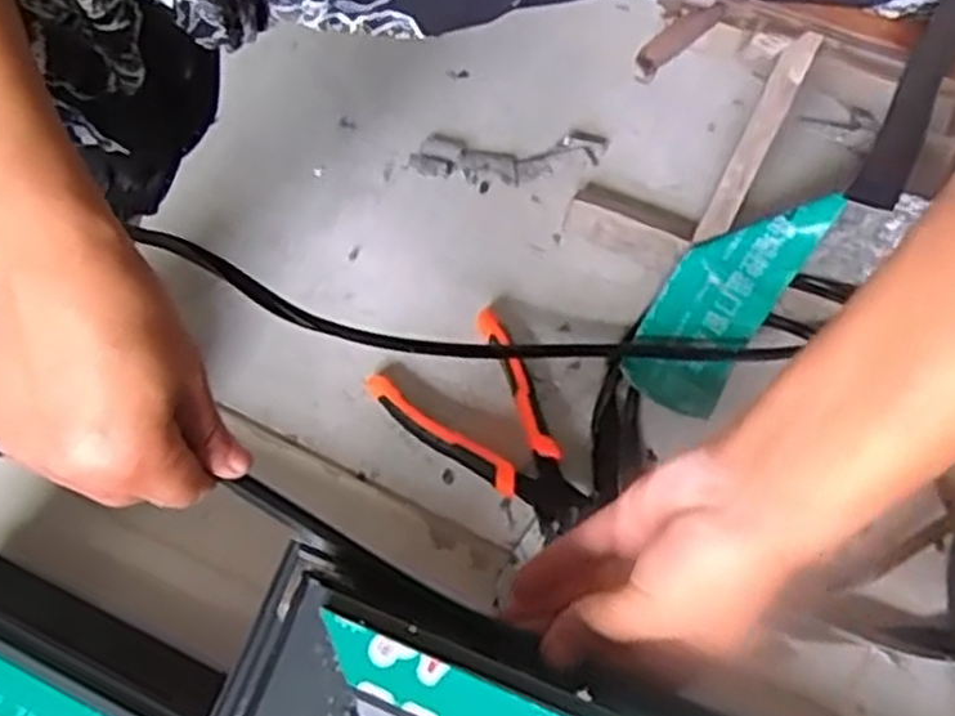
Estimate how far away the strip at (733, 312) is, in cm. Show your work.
Edge pixels: (832, 194), (687, 417)
True size ≈ 17.7 cm
Size in pixels = √((832 − 687)² + (417 − 194)²) = 266 px
Focal length ≈ 970 px
Depth = focal length × true size / size in pixels = 970 × 17.7 / 266 = 64.5 cm
